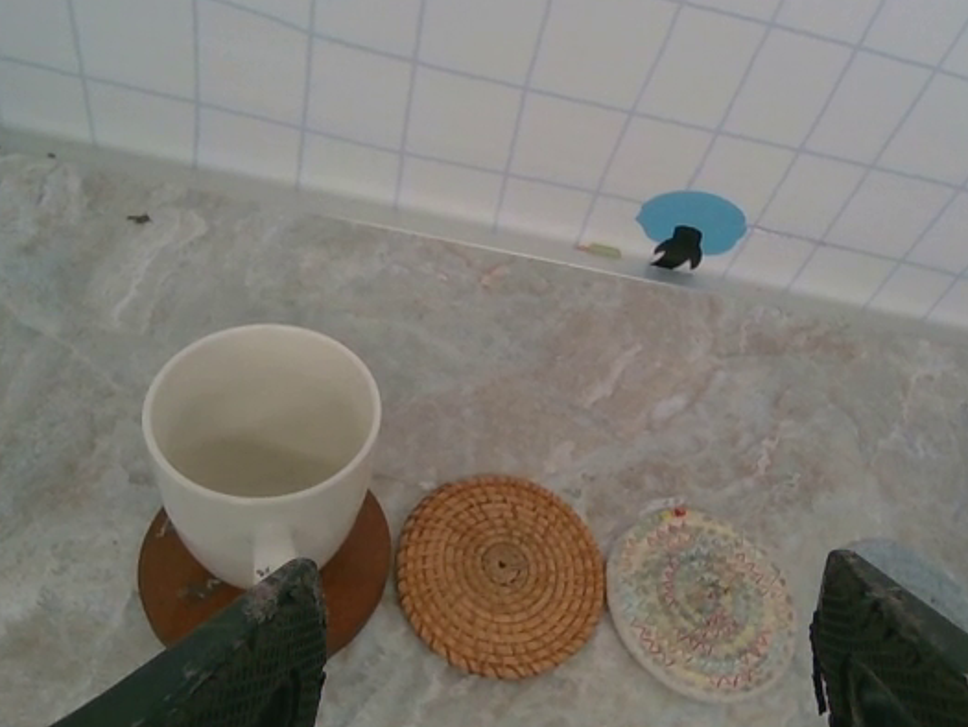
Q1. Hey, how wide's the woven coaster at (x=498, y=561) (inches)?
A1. 4.1

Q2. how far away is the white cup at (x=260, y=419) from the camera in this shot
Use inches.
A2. 12.2

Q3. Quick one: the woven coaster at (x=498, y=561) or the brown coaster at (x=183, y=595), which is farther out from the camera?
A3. woven coaster

